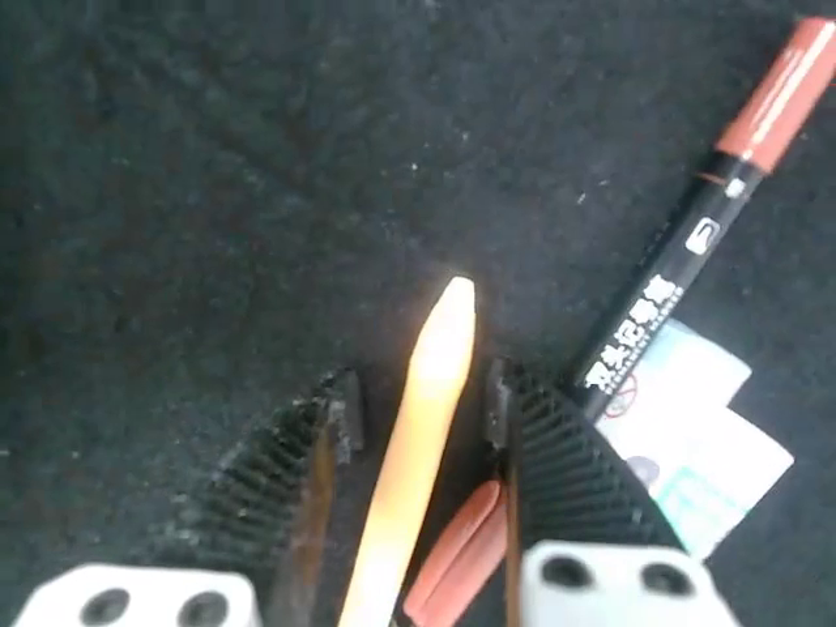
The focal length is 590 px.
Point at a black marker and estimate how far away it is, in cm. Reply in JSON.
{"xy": [679, 274], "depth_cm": 12.3}
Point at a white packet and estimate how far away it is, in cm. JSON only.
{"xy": [692, 438], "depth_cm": 13.3}
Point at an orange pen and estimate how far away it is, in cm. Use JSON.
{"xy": [425, 406], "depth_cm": 12.9}
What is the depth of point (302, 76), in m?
0.114
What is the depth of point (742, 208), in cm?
12.2
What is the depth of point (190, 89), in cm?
11.4
